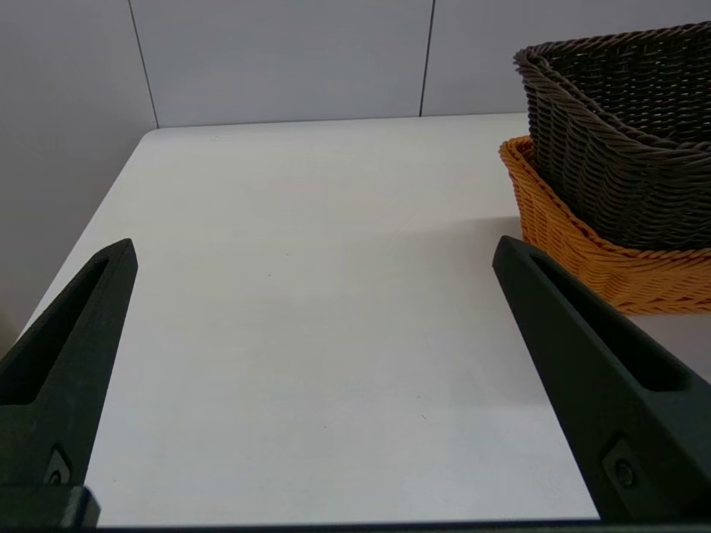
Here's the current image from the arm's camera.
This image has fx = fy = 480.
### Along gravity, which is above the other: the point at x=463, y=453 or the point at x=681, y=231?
point at x=681, y=231

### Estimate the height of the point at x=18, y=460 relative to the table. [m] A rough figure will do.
0.24

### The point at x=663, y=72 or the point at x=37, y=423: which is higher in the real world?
point at x=37, y=423

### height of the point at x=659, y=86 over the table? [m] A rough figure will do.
0.13

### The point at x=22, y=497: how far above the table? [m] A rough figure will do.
0.24

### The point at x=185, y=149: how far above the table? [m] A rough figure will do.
0.00

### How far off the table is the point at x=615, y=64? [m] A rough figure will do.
0.15

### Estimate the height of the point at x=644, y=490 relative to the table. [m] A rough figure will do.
0.22

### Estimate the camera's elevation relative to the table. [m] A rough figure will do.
0.30

